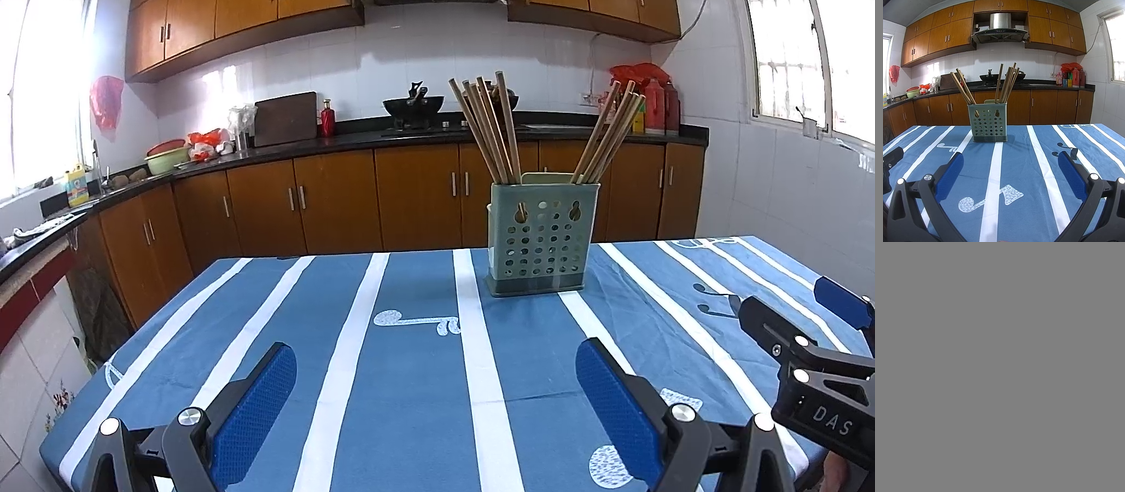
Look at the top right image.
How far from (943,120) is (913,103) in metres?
0.69

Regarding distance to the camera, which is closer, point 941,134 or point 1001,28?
point 941,134

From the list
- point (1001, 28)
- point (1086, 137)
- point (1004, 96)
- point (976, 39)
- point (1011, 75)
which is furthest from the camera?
point (976, 39)

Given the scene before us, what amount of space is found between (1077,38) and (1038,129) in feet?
6.85

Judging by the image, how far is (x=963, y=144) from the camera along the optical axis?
0.41m

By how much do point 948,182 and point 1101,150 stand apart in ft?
1.53

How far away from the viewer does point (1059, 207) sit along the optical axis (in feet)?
0.51

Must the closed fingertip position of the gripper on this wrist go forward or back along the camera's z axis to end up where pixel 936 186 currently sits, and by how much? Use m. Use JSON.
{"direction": "back", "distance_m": 0.070}

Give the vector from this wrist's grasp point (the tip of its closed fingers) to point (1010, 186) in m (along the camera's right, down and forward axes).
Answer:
(0.004, 0.109, 0.098)

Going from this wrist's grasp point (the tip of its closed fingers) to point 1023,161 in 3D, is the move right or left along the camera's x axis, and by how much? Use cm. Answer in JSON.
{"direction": "right", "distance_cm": 4.4}

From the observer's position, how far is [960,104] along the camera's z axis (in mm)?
1529

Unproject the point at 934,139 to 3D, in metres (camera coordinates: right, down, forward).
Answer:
(-0.308, 0.081, 0.438)

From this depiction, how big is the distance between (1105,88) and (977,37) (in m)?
2.16

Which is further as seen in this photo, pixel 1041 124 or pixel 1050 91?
pixel 1041 124

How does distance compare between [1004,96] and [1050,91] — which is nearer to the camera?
[1004,96]

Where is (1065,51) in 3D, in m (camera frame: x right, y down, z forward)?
(1.141, -1.331, 1.648)

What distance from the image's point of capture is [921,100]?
1477mm

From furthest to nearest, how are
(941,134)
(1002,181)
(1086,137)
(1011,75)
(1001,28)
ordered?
(1001,28) → (941,134) → (1086,137) → (1011,75) → (1002,181)

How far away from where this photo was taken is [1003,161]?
0.32m

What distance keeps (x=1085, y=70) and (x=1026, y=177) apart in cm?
229.2

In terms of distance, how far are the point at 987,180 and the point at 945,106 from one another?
156.2 centimetres

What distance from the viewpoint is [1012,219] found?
14.7 cm

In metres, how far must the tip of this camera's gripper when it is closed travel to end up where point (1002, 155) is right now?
0.22

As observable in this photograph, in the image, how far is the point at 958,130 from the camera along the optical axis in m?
0.53

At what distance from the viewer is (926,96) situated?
4.807 feet

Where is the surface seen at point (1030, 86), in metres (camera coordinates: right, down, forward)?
(0.357, -0.478, 1.493)

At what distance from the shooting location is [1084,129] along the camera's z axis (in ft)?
1.59
